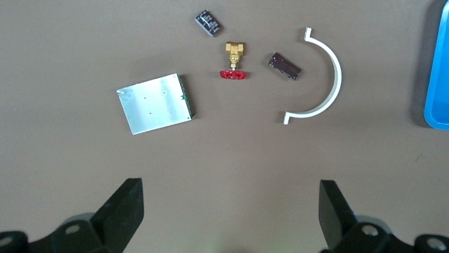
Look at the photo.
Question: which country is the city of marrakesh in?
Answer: marrakesh is in morocco.

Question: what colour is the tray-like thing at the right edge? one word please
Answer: blue

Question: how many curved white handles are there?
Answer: just one

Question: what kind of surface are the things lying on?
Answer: they're lying on a plain, smooth grey-beige surface.

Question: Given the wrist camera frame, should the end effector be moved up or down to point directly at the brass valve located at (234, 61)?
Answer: up

